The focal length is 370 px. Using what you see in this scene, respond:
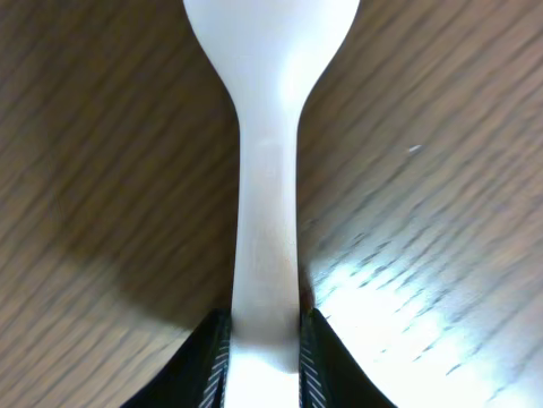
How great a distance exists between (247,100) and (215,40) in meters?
0.014

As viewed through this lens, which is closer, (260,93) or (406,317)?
(260,93)

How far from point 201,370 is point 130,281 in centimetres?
3.6

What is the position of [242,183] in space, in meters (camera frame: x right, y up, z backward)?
(-0.007, 0.005, -0.084)

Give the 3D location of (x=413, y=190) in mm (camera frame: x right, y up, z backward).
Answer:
(33, 3, -87)

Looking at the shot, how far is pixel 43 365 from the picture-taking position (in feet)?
0.330

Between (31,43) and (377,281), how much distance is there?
3.80 inches

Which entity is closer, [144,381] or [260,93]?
[260,93]

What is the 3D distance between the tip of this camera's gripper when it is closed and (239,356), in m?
0.008

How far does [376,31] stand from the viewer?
0.251 ft

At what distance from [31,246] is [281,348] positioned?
0.068 meters

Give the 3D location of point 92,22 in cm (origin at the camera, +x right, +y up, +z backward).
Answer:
(-3.7, 3.8, -7.4)

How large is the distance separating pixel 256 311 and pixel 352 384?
0.035 meters

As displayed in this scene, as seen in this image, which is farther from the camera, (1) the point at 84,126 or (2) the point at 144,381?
(2) the point at 144,381

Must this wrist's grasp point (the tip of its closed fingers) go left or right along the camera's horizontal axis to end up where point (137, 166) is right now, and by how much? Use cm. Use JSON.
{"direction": "left", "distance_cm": 2.8}

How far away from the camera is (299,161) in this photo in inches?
3.33

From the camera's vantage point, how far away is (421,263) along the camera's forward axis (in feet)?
0.306

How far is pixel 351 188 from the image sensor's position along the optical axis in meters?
0.087

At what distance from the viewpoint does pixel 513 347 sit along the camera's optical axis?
0.335 feet

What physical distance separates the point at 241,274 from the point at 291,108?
41mm

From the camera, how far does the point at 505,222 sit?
0.091 meters

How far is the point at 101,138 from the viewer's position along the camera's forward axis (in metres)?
0.082

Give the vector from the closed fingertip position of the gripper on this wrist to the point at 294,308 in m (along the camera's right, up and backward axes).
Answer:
(0.009, 0.008, 0.002)

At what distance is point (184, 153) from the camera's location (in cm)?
8.3
